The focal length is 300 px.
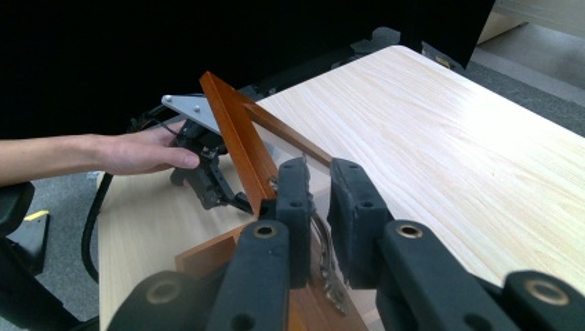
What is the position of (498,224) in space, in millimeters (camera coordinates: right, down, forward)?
(223, 62, 319)

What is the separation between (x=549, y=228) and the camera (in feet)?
1.009

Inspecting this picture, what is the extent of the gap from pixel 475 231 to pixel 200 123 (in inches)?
12.12

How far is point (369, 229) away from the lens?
0.080 meters

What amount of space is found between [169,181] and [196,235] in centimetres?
11.2

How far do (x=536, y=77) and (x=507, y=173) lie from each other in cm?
151.1

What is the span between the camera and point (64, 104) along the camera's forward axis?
878mm

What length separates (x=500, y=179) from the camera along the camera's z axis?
1.162 feet

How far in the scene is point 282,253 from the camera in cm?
6.4

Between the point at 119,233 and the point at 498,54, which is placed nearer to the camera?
the point at 119,233

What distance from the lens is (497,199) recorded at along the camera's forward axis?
1.110 feet

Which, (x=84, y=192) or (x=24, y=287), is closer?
(x=24, y=287)

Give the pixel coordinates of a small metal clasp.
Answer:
(327,257)

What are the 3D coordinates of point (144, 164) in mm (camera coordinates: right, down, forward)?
(-165, -2, 335)

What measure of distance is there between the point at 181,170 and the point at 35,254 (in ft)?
4.225

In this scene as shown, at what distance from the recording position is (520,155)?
1.225 feet

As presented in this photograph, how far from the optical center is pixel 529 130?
0.398 m

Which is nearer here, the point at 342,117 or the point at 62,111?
the point at 342,117
